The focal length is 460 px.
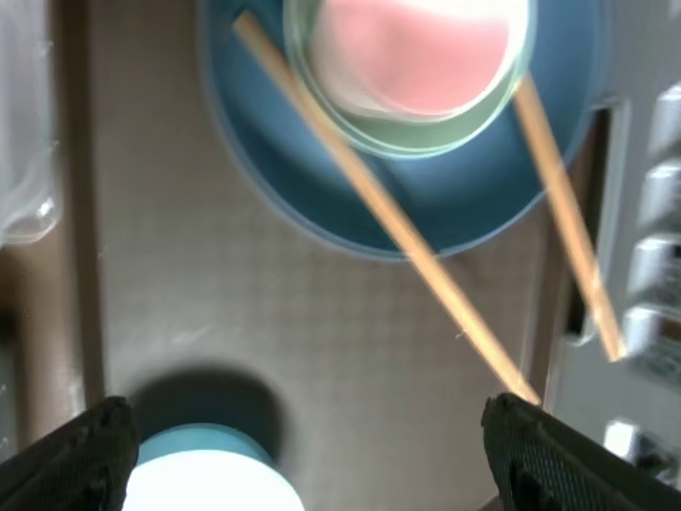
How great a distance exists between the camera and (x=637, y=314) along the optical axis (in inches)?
10.80

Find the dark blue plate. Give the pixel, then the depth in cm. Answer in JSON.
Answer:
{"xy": [474, 199], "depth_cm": 25.6}

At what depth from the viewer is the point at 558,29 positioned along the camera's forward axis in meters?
0.25

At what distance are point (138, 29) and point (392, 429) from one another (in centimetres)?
28.0

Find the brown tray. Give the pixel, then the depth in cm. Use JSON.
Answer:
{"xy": [275, 327], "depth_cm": 27.2}

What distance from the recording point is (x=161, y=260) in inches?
9.67

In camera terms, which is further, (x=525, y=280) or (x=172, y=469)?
(x=525, y=280)

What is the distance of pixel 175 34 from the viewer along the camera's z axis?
0.23 metres

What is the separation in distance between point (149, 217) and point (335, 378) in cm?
14.8

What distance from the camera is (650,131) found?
0.854 feet

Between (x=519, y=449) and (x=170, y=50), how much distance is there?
232 mm

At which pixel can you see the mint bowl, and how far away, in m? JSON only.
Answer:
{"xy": [417, 139], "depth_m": 0.225}

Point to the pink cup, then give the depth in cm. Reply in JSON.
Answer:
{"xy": [417, 57], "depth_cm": 17.9}

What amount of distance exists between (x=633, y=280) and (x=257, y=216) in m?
0.22

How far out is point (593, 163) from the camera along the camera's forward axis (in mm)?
292

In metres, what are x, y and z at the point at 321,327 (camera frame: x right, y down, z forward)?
(-0.012, 0.044, 0.281)

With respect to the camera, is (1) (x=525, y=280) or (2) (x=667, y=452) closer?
(2) (x=667, y=452)

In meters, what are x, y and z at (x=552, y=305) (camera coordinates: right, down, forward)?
(0.140, 0.034, 0.317)

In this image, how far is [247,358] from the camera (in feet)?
0.89

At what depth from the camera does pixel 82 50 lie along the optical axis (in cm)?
21.4
